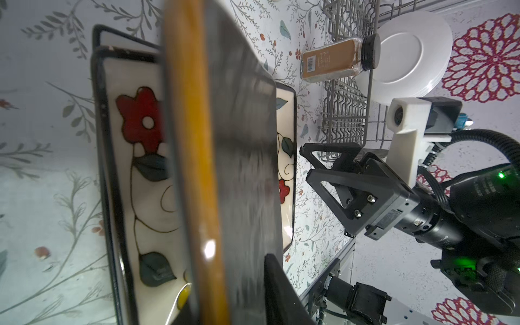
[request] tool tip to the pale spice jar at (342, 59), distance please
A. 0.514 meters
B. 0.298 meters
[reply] B.
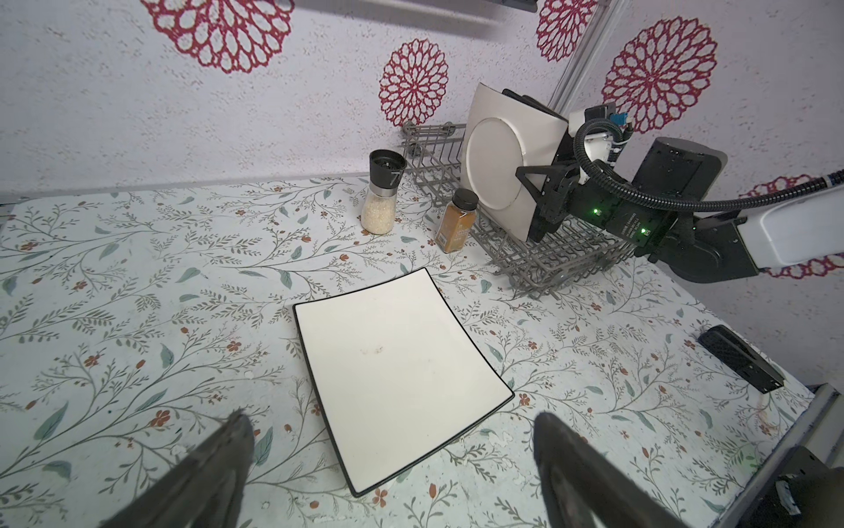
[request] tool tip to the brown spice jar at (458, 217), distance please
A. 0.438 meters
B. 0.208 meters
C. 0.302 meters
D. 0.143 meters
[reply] A.
